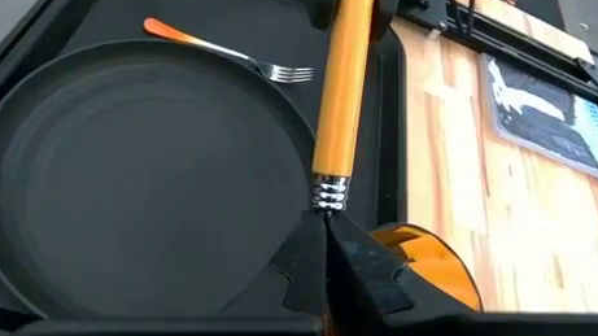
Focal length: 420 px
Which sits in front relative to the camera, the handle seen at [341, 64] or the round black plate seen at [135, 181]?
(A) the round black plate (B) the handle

(B)

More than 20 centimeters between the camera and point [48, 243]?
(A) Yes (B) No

(A)

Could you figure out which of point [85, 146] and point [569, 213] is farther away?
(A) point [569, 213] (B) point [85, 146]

(A)

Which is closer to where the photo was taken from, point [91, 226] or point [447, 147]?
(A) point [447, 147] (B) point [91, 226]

(B)

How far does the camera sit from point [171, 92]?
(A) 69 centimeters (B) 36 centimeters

(B)

